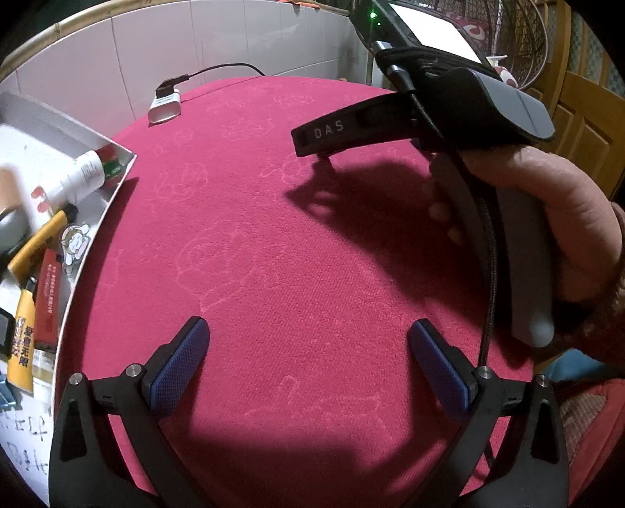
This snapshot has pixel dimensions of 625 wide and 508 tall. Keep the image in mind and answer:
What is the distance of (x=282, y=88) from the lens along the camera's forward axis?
33.7 cm

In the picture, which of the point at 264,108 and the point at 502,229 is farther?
the point at 264,108

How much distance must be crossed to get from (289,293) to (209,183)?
12.0 cm

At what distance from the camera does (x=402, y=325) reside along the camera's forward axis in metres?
0.112

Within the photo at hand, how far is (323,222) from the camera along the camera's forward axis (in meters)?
0.152

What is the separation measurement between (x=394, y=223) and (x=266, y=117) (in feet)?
0.689

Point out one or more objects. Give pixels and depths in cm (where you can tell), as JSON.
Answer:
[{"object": "yellow tube", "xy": [36, 245]}, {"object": "red tablecloth", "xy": [293, 234], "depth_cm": 14.7}, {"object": "cartoon sticker", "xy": [75, 245]}, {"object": "white power strip", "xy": [164, 105], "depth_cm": 26.9}, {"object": "red tube", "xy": [48, 297]}, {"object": "white tube", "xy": [80, 177]}]

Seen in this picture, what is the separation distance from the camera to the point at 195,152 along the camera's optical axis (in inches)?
8.39

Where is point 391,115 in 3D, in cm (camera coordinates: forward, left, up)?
(9.2, -3.8, 6.4)

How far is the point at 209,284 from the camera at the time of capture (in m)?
0.127

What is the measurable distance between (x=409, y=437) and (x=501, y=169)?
0.118m

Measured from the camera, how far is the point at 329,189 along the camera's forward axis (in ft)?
0.561

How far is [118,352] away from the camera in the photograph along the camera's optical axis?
0.098 m

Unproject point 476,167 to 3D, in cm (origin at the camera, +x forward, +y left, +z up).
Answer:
(7.4, -6.7, 3.5)

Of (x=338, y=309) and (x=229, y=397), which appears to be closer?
(x=229, y=397)

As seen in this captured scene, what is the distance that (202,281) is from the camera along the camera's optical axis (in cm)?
12.8

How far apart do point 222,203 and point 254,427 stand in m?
0.145

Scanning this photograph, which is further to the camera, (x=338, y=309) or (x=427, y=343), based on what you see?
(x=338, y=309)
